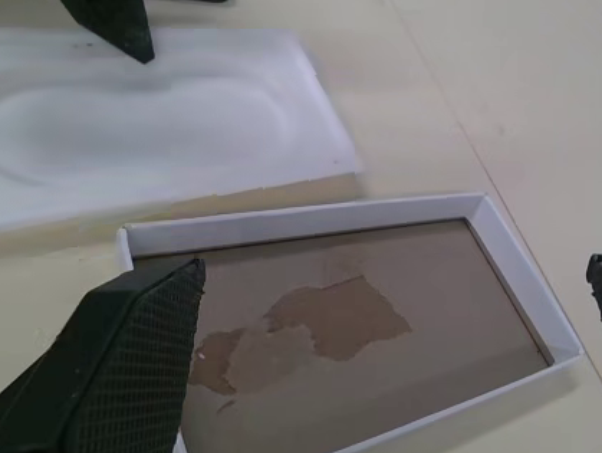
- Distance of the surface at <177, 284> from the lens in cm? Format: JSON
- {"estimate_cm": 9.0}
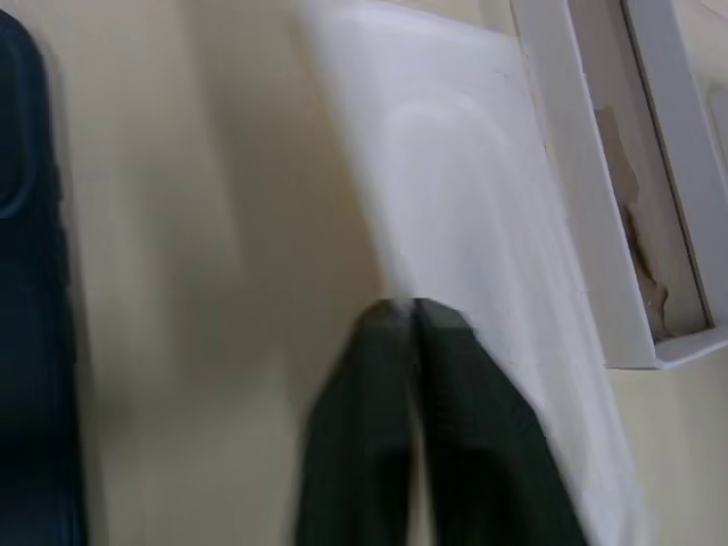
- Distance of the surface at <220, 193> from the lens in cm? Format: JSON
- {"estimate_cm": 10.3}
